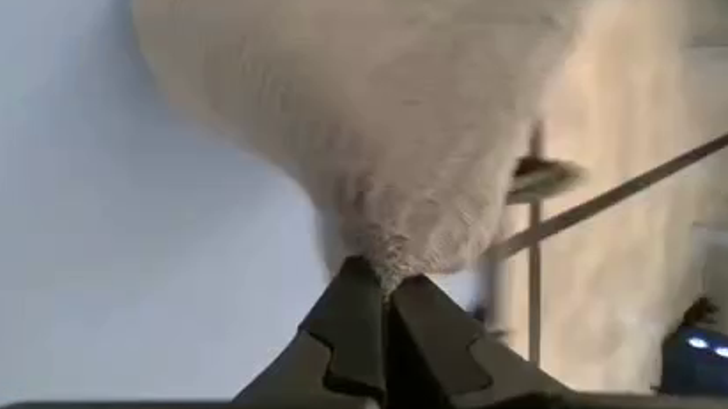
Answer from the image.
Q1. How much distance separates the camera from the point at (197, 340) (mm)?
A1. 315

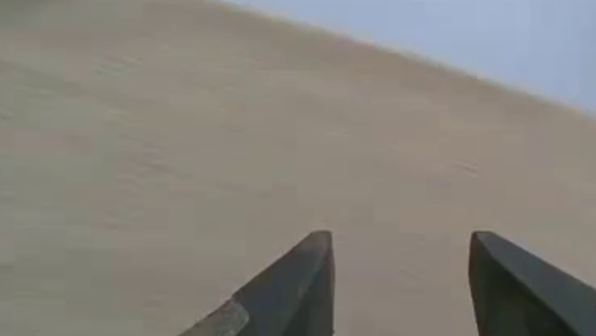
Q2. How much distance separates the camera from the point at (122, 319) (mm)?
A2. 221

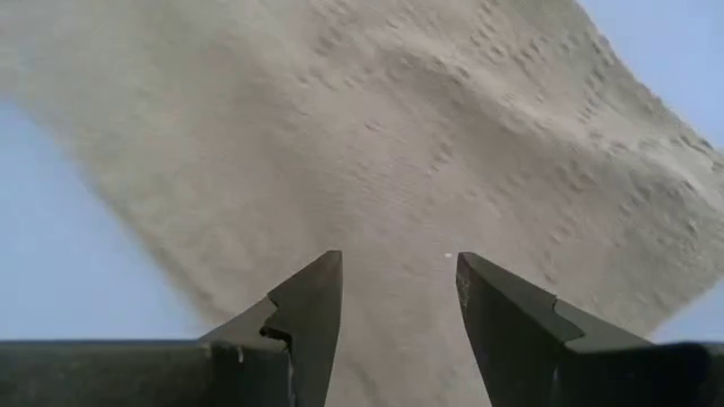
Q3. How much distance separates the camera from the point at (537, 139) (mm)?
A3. 169

